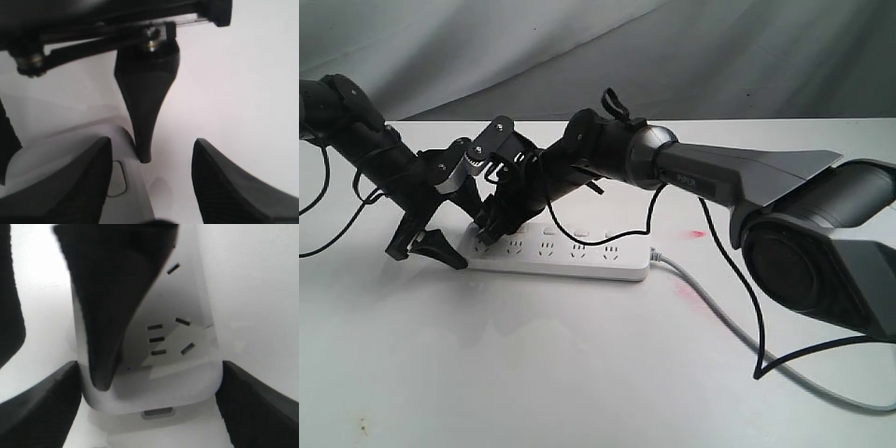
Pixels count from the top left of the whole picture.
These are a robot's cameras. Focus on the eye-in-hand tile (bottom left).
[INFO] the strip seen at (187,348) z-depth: 4.2 in.
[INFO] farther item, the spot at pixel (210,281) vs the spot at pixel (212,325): The spot at pixel (210,281).
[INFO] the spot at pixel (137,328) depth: 4.4 in.
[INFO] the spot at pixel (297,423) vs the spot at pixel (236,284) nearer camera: The spot at pixel (297,423).
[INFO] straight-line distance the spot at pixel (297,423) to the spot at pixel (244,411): 1.2 in.
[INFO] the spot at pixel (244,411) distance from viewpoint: 3.6 in.
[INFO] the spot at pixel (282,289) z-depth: 5.8 in.
